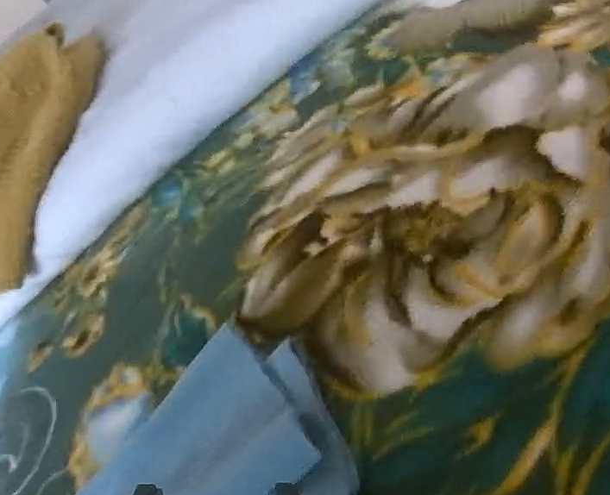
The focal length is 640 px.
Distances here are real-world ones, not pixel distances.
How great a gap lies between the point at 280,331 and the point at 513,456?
0.119 meters

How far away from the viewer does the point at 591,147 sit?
0.218 m

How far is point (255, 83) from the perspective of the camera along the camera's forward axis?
40.0cm

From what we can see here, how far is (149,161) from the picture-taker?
414 mm

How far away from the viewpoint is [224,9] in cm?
40.5

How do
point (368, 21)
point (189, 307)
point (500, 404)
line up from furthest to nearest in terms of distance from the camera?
point (368, 21), point (189, 307), point (500, 404)

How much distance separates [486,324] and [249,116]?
245 mm

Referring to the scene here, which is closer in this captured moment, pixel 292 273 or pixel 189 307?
pixel 292 273

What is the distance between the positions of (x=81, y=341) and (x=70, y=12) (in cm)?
70.6

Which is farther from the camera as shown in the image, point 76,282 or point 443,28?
point 76,282

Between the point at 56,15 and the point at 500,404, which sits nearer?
the point at 500,404

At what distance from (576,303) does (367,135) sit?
15.1 centimetres

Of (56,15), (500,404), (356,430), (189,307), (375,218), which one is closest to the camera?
(500,404)

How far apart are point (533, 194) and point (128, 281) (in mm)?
248

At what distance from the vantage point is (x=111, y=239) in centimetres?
42.8

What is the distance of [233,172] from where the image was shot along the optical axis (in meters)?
0.373

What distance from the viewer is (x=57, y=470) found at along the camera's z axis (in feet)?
1.011

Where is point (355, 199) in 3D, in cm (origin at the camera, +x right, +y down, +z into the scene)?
(2.2, -2.1, 28.4)

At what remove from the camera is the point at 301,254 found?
28.3cm

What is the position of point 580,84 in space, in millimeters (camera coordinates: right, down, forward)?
(112, -69, 241)

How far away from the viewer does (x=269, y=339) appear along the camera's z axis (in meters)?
0.263

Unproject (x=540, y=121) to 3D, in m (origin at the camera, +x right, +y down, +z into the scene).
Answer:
(0.094, -0.052, 0.243)

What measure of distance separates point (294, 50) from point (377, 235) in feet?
0.588
